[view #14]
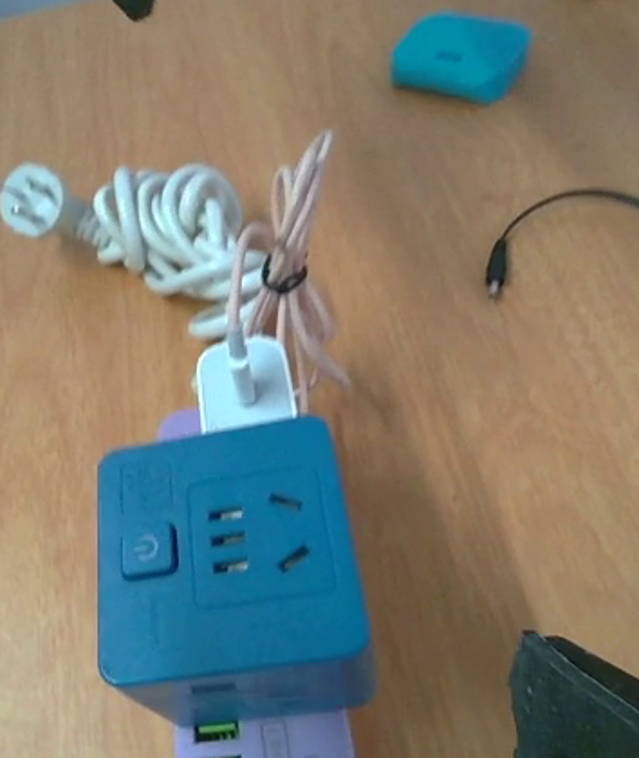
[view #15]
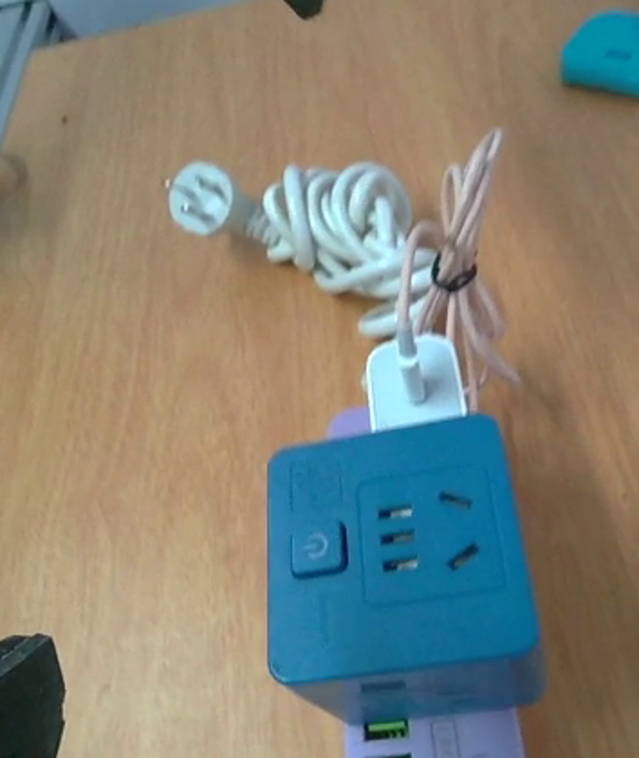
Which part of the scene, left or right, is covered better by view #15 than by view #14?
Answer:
Left.
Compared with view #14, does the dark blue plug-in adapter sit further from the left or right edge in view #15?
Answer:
Left.
